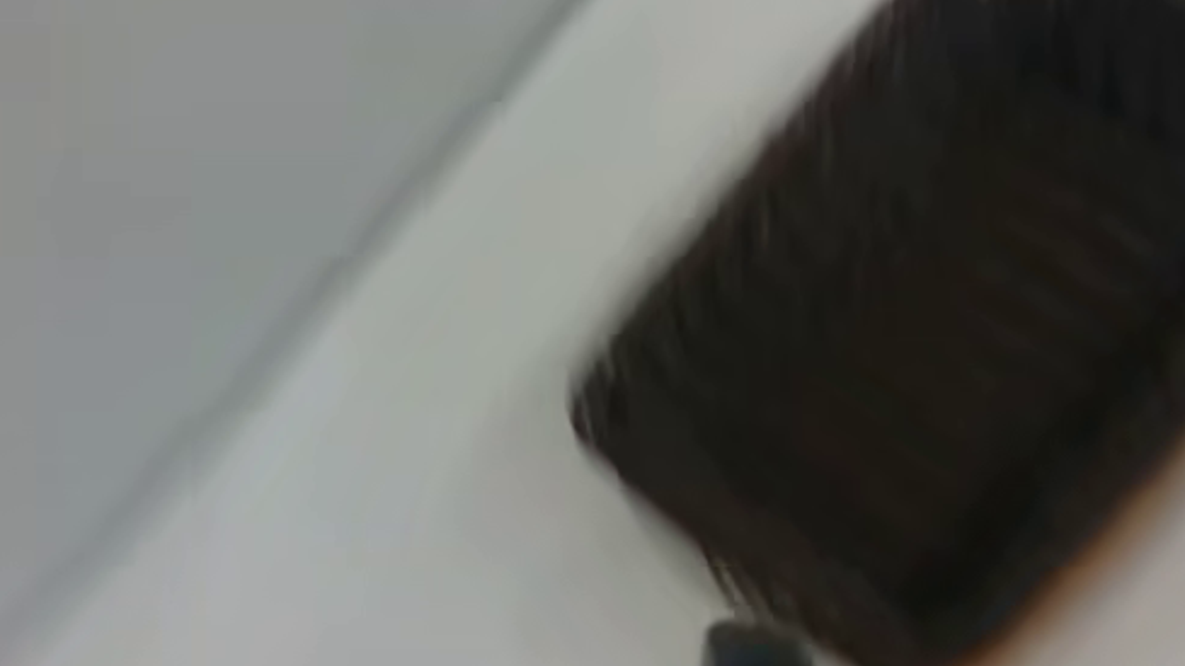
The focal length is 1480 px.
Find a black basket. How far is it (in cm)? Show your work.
Pixel: (963, 301)
Endpoints: (789, 119), (1176, 442)
Span in the image = sqrt((1176 - 789)**2 + (442 - 119)**2) = 504 px
Real span ~ 22.3 cm
Depth = focal length * real span / span in the image = 1480 * 22.3 / 504 = 65.5 cm
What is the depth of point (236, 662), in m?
0.781
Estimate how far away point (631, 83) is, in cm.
82.7
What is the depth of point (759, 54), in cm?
80.2
